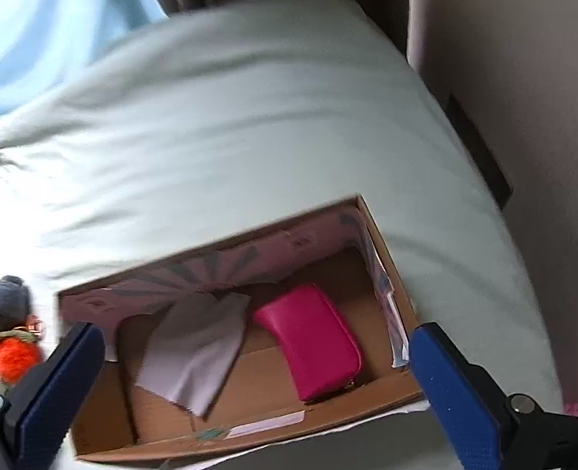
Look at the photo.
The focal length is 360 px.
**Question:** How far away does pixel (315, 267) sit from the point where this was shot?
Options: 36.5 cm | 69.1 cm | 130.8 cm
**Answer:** 36.5 cm

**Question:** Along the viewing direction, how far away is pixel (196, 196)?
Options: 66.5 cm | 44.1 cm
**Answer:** 44.1 cm

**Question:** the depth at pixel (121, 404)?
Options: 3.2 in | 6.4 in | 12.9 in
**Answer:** 12.9 in

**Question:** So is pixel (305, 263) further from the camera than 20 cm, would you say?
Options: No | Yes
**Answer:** Yes

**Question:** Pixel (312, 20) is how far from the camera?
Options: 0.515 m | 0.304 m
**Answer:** 0.515 m

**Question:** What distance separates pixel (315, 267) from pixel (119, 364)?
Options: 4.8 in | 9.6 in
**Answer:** 9.6 in

